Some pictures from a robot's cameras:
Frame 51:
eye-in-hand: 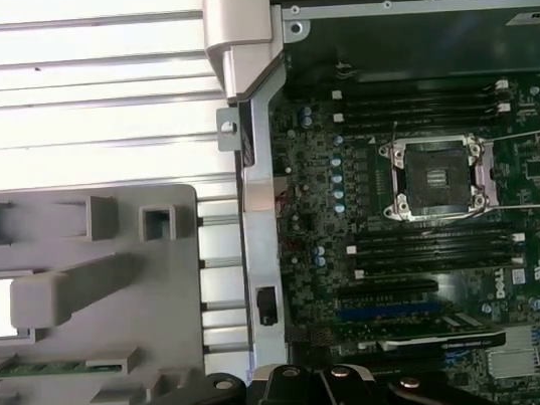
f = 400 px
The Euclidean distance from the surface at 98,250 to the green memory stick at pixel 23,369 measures 11.9 cm.
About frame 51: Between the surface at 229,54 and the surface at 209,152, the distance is 17.0 cm.
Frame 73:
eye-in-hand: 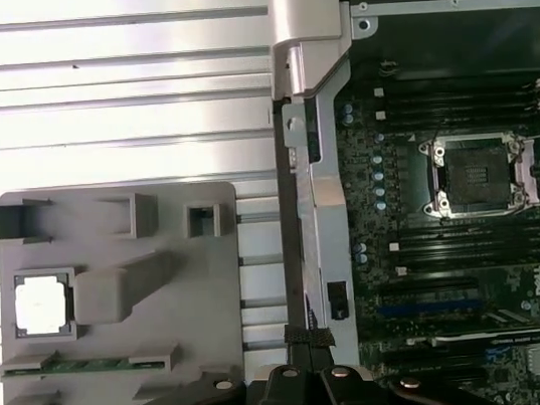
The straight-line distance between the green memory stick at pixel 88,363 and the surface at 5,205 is 15.7 cm.
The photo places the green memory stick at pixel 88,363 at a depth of 36.0 cm.
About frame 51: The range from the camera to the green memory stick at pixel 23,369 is 35.8 cm.
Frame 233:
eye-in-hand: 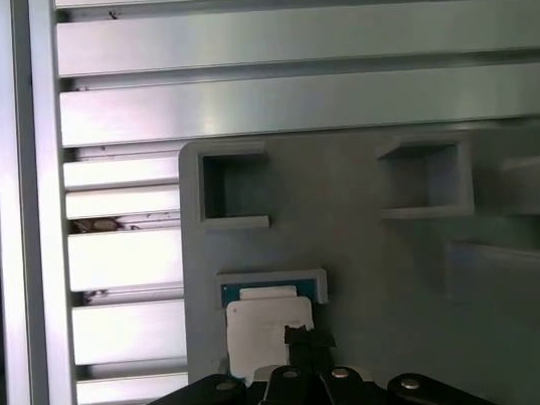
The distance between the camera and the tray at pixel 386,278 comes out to 21.5 cm.
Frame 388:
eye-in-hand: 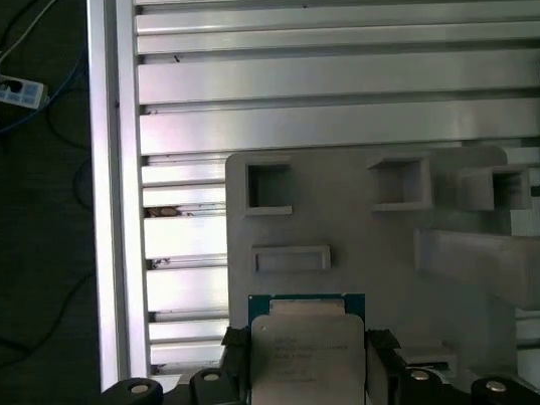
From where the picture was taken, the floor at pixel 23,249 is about 113.0 cm away.
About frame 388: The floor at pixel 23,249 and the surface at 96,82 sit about 101.6 cm from each other.
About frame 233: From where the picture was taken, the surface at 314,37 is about 22.3 cm away.
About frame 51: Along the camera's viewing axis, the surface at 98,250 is 37.1 cm out.
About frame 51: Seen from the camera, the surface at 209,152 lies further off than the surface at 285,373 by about 26.2 cm.
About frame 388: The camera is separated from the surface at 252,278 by 29.8 cm.
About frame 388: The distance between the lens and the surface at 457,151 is 30.0 cm.
